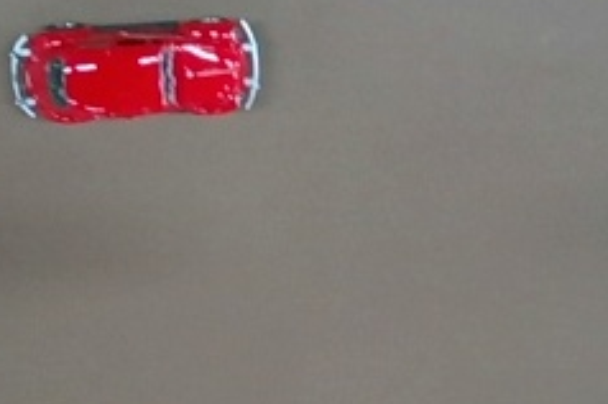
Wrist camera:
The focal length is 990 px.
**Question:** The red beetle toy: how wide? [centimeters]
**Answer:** 4.2 cm.

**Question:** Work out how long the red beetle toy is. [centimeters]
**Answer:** 12.1 cm.

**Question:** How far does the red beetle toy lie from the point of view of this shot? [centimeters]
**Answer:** 46.1 cm.

